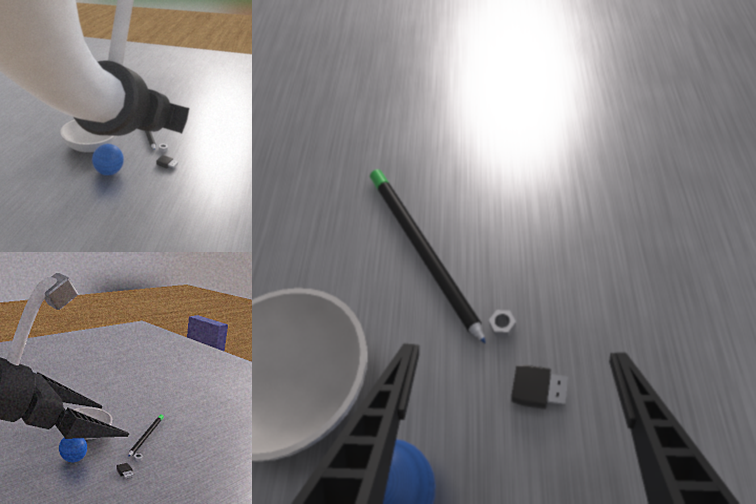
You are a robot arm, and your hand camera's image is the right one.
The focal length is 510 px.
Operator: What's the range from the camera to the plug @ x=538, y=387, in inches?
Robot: Somewhere near 10.1 inches.
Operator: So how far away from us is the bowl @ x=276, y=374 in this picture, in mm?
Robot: Around 270 millimeters.
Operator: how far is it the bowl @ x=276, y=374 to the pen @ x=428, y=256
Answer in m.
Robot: 0.103 meters or so.
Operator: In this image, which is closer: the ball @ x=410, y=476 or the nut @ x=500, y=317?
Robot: It's the ball.
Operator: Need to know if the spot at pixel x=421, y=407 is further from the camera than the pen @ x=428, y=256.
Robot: no
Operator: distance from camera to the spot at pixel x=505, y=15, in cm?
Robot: It's about 45.0 centimeters away.
